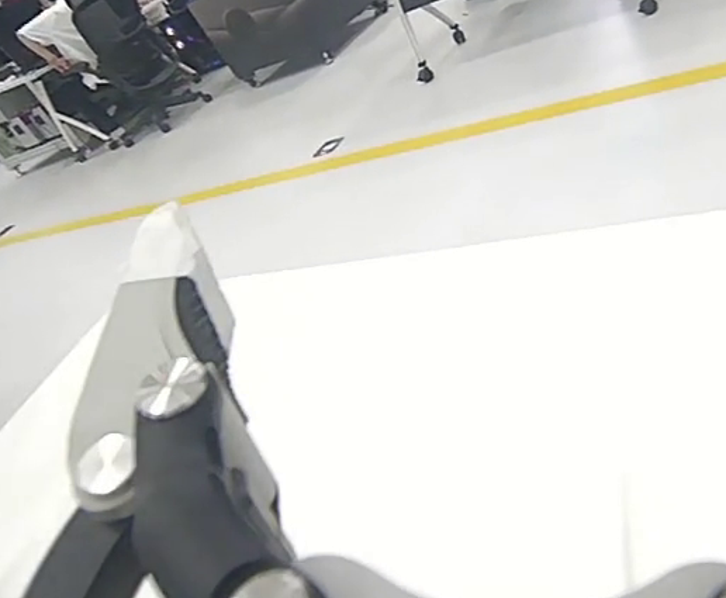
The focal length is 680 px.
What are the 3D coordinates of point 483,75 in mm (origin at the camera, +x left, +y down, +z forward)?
(-522, -947, 2740)

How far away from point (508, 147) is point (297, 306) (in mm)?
1688

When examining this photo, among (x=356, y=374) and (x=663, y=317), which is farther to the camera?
(x=356, y=374)

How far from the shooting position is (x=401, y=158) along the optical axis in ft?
8.268

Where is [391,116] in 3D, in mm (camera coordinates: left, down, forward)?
(-142, -799, 2909)

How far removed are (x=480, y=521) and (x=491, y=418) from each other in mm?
63

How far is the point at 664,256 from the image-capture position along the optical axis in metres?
0.420

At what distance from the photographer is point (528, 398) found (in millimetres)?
407

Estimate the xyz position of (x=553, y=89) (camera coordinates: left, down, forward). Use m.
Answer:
(-0.695, -0.749, 2.285)

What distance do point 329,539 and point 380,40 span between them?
3.907m

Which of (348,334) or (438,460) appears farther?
(348,334)

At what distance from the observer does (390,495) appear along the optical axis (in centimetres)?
41.9

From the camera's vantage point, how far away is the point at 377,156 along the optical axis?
104.34 inches

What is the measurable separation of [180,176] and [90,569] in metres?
3.853

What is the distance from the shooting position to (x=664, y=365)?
14.40 inches

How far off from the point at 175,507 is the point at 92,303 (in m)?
3.028

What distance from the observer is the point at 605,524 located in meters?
0.329

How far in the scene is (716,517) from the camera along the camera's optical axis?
0.982 feet

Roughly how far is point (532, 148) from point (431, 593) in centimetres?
188.9

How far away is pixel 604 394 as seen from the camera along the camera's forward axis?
37.8cm
